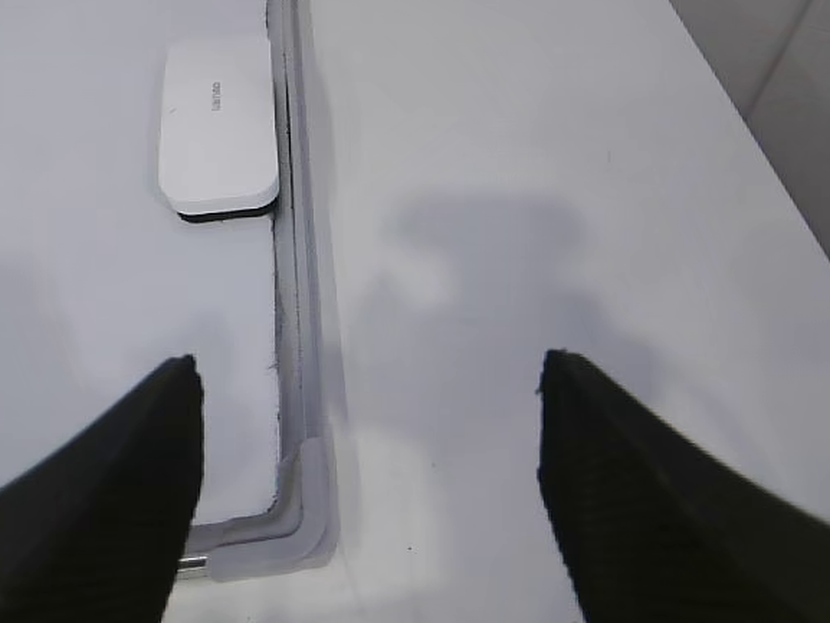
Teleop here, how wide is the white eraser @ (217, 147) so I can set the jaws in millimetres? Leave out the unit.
60
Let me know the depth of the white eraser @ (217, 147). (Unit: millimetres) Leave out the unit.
371
